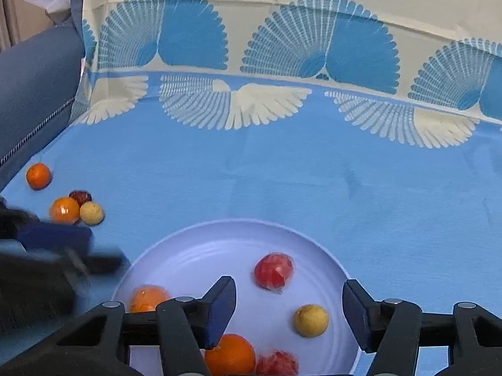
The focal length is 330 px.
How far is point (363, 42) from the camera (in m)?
0.518
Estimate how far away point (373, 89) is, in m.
0.562
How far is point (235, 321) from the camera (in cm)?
26.0
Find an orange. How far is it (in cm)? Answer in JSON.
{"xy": [39, 177], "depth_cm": 35.8}
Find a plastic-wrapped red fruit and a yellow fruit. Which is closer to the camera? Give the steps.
Plastic-wrapped red fruit: at (273, 269), depth: about 27.0 cm
Yellow fruit: at (310, 319), depth: about 24.0 cm
Compare the depths: 24.0 < 27.0
Answer: yellow fruit
